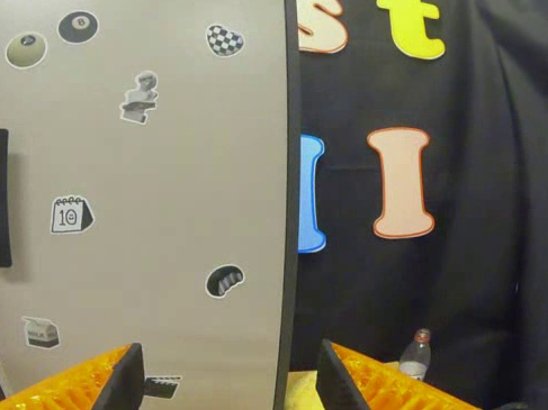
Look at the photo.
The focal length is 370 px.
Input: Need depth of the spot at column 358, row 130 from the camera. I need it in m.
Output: 0.867 meters
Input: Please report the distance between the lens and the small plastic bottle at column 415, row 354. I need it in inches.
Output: 23.9 inches
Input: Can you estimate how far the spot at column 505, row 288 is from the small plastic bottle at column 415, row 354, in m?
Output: 0.404 meters
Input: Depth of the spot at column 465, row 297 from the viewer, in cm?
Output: 85.5 centimeters
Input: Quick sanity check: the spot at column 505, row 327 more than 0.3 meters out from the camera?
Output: yes
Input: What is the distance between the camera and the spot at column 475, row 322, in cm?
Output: 85.2 centimeters
